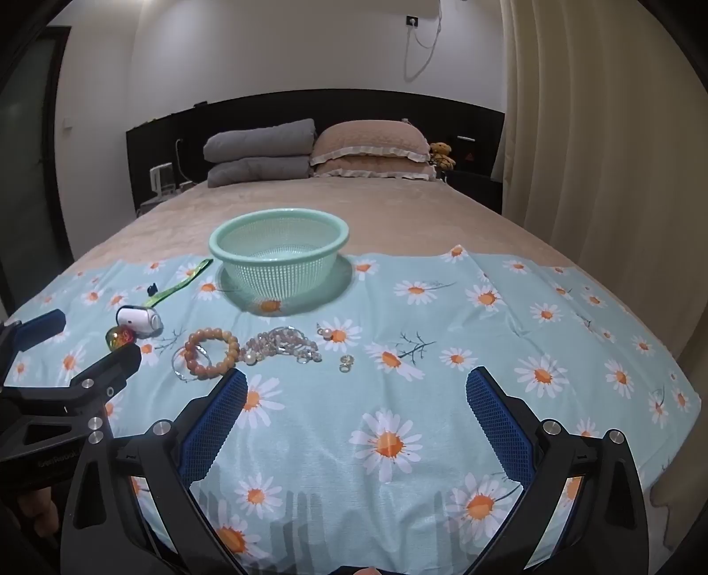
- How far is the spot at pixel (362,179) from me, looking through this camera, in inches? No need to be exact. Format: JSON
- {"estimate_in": 51}
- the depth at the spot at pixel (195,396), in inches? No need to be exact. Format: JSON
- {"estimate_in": 9}
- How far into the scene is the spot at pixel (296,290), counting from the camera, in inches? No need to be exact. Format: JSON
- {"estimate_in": 14}
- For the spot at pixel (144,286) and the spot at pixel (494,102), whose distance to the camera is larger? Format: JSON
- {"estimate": "spot at pixel (494,102)"}
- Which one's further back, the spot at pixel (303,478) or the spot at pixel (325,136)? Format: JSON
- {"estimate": "spot at pixel (325,136)"}
